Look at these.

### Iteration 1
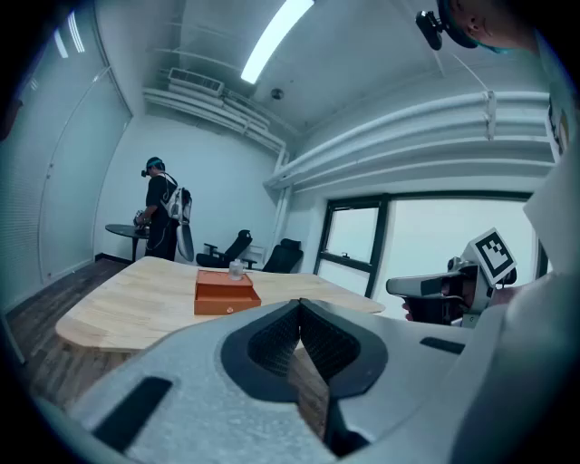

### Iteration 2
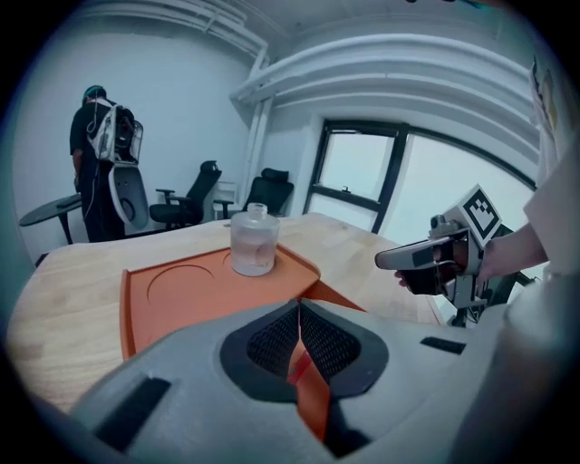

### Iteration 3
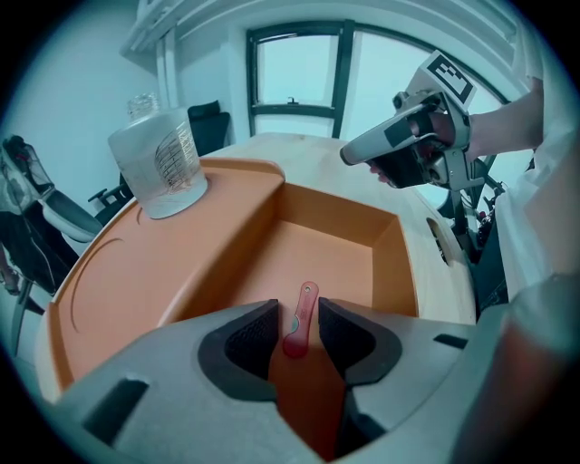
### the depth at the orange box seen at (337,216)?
14 centimetres

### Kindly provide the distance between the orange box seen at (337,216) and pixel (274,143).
54 centimetres

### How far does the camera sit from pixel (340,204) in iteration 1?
198 centimetres

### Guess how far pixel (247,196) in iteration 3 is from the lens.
10 centimetres

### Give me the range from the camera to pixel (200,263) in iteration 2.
17 centimetres

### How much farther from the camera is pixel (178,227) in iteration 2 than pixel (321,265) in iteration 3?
117 centimetres

